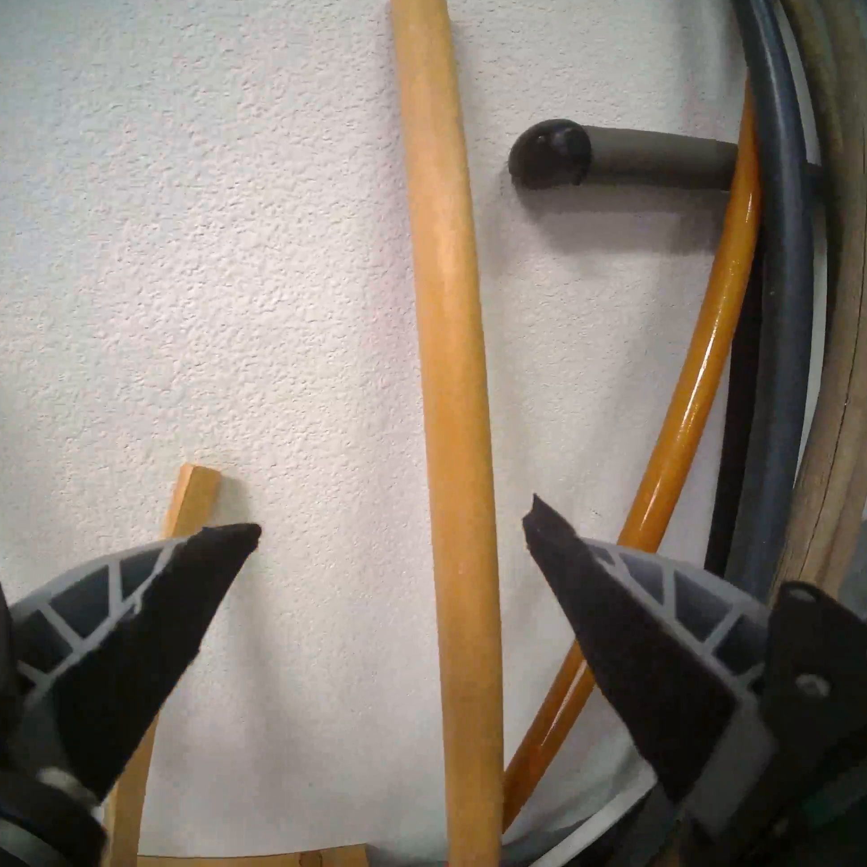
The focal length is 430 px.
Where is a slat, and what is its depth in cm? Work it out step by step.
Location: (448, 352)
Endpoints: (423, 425), (489, 420)
Span in pixels = √((489 - 423)² + (425 - 420)²) = 66 px
Physical span ≈ 2.9 cm
Distance = focal length · physical span / span in pixels = 430 · 2.9 / 66 = 18.9 cm
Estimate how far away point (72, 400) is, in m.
0.25
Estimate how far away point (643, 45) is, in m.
0.25
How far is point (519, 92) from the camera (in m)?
0.25
